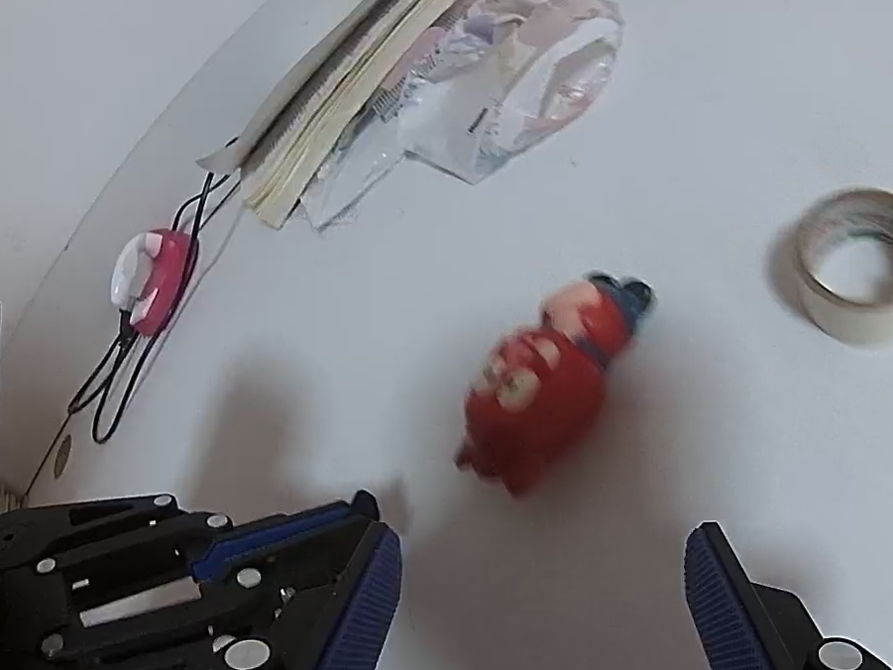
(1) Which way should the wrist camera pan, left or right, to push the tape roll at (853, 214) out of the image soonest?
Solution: left
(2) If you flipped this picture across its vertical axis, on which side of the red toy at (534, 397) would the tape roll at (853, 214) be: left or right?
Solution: left
